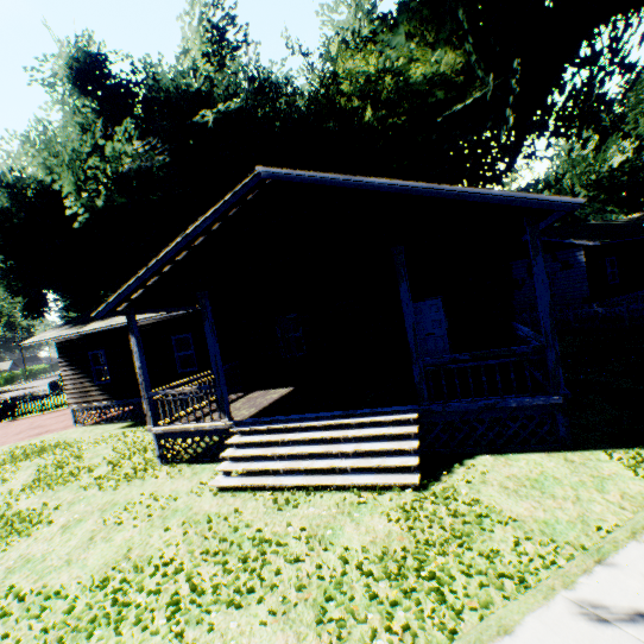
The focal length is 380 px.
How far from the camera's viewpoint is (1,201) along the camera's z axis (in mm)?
19464

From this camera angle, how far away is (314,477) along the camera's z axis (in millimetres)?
7615

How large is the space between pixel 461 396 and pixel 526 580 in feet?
15.1

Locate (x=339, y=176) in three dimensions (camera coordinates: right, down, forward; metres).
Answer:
(0.33, -2.88, 7.66)

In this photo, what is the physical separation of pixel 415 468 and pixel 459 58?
64.6ft

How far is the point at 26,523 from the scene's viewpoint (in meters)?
7.99

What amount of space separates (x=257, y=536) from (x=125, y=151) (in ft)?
63.2

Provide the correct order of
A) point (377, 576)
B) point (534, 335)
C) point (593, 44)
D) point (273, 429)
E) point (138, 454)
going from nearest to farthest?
point (377, 576) → point (534, 335) → point (273, 429) → point (138, 454) → point (593, 44)

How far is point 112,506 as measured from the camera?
8.29m

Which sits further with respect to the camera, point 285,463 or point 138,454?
point 138,454

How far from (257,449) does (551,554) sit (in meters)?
5.88

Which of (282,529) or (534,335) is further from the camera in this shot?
(534,335)

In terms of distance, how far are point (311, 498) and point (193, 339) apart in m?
10.5

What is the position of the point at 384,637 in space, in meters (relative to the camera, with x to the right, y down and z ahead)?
(0.64, 3.28, 3.88)

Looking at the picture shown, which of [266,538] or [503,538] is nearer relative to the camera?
[503,538]

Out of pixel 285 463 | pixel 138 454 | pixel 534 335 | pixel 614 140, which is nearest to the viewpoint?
pixel 285 463

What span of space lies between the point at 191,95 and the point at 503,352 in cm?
2133

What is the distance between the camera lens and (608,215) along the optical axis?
180 ft

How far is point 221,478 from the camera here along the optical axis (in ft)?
27.4

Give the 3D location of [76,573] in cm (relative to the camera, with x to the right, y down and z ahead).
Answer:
(-396, 406, 592)

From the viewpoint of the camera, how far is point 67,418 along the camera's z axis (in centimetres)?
2149

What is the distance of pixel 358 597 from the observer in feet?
14.7

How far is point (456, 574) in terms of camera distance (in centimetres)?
459
